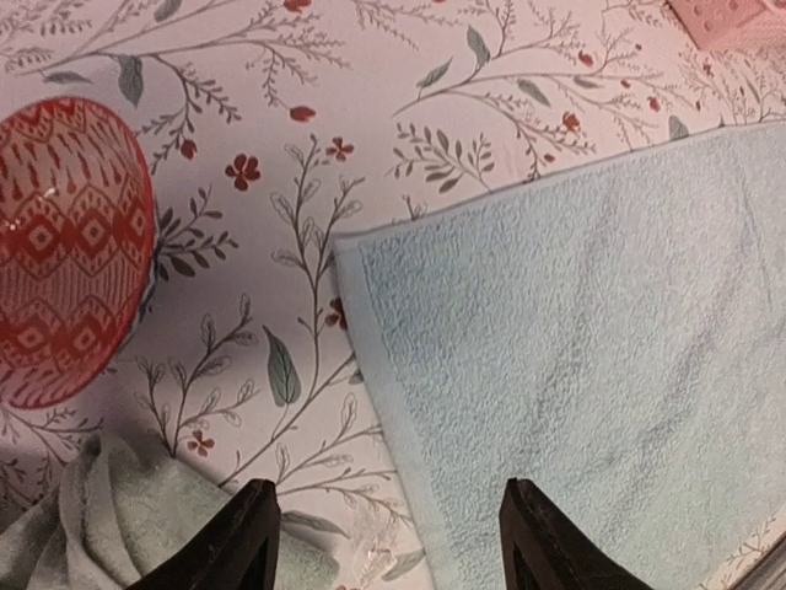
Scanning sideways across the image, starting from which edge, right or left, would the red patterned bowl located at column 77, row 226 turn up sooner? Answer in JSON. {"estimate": "left"}
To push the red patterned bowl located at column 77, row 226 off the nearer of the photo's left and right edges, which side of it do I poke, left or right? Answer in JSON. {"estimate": "right"}
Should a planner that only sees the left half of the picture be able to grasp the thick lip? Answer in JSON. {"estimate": "yes"}
